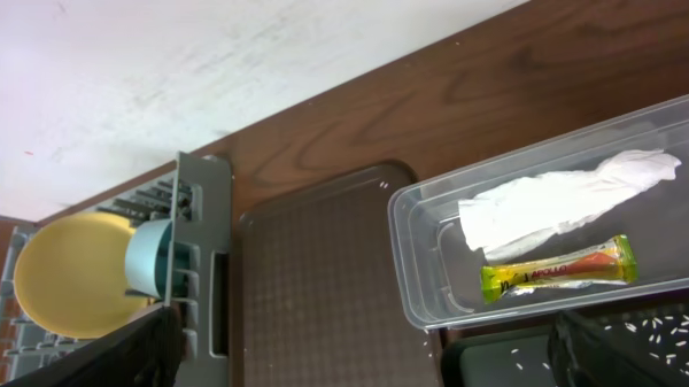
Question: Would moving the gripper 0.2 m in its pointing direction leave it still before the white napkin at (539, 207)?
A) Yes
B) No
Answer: A

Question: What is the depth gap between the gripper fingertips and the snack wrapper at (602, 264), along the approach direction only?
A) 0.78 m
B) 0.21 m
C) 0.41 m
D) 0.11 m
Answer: B

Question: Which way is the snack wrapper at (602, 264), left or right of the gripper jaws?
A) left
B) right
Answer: B

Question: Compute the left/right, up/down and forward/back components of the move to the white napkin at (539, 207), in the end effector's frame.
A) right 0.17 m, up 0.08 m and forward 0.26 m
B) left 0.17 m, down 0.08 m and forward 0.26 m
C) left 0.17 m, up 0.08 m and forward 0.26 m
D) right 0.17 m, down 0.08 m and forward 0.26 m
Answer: D

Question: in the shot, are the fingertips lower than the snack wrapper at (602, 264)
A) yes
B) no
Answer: A

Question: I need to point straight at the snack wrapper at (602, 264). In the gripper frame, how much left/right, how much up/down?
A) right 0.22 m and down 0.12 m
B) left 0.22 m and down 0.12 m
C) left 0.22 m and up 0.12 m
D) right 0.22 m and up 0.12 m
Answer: A

